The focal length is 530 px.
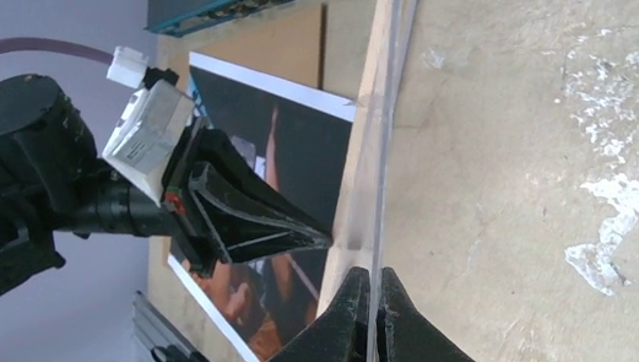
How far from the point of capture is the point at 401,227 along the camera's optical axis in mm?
382

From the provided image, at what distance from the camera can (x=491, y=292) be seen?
312mm

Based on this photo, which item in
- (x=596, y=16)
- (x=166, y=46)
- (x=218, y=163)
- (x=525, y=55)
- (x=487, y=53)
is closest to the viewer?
(x=596, y=16)

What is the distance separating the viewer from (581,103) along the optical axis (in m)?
0.269

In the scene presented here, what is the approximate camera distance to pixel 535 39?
0.295m

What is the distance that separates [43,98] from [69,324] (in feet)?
2.150

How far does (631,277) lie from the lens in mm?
241

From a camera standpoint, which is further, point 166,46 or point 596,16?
point 166,46

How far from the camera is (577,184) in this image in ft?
0.881

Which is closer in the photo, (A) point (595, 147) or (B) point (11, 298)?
(A) point (595, 147)

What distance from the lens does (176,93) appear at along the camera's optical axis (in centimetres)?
32.0

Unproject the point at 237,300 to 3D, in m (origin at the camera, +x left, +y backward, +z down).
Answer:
(0.090, -0.600, 0.134)

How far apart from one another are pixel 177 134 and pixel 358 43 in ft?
0.585

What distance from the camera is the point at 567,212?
0.272 metres

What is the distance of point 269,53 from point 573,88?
34.1cm

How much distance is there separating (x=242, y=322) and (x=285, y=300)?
0.326 ft

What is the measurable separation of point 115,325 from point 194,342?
28.1cm

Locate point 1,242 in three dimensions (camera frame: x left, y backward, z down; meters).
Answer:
(0.214, -0.381, 0.043)

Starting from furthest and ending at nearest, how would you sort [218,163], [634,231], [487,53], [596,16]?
[218,163] > [487,53] > [596,16] > [634,231]

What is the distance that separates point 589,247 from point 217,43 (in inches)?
20.39

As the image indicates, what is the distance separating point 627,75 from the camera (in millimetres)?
249

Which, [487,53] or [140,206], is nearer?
[487,53]

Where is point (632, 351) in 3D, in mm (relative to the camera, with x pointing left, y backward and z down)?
(-153, -239, 83)
